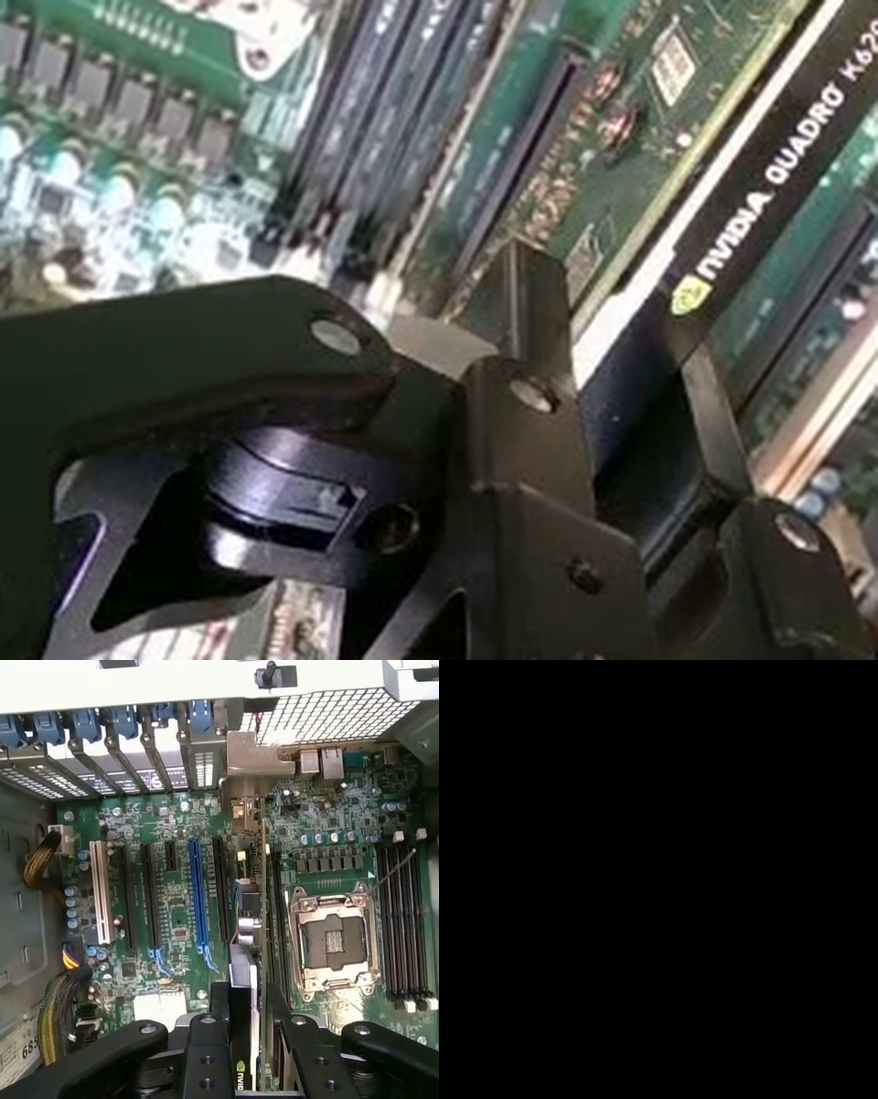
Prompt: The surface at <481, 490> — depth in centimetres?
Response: 9.8

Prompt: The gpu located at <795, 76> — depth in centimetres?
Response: 12.2

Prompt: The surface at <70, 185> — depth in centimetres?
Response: 31.9

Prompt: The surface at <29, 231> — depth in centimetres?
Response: 32.7

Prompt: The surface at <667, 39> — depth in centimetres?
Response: 14.3

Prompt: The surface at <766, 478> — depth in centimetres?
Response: 32.4

